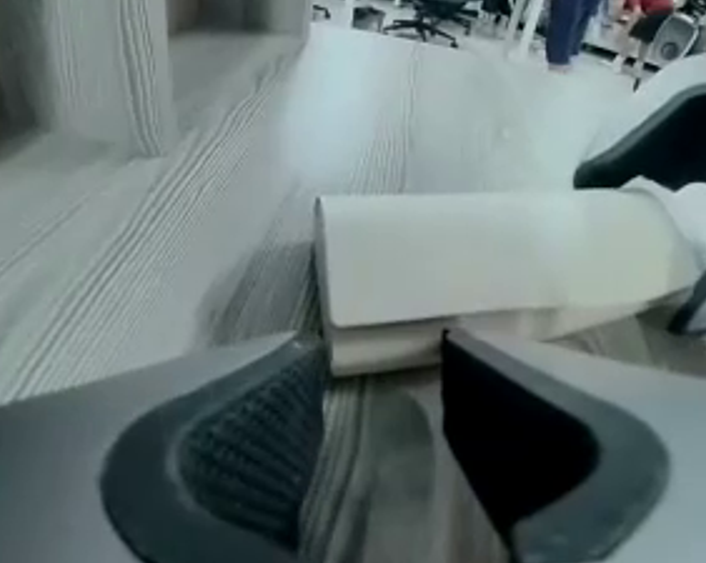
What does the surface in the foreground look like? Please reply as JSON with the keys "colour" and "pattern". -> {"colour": "pale grey", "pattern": "wood grain"}
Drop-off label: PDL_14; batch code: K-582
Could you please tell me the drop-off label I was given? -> The drop-off label is PDL_14.
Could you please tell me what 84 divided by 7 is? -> It's 12.
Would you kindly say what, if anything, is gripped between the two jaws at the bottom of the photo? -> The jaws are open and don't appear to be gripping anything.
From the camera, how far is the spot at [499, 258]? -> roughly 137 mm
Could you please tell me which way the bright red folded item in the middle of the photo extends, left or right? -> It's white, not red; it extends right.
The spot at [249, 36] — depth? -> roughly 319 mm
